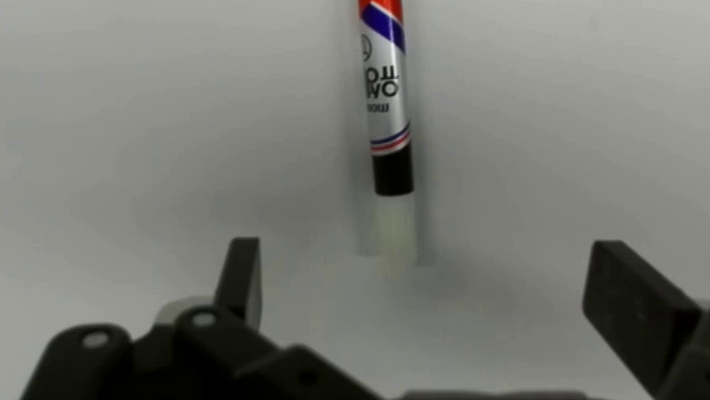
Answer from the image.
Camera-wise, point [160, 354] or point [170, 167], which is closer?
Point [160, 354].
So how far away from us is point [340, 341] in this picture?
25.9 centimeters.
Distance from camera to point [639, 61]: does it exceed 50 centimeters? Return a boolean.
False
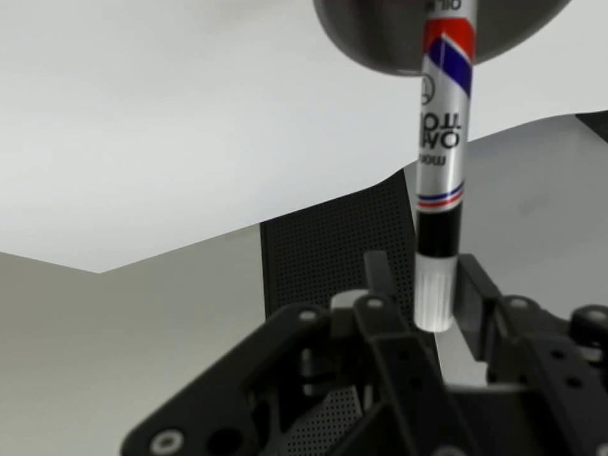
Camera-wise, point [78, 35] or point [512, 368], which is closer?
Point [512, 368].
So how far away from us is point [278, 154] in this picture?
47.4 centimeters.
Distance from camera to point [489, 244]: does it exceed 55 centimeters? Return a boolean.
True
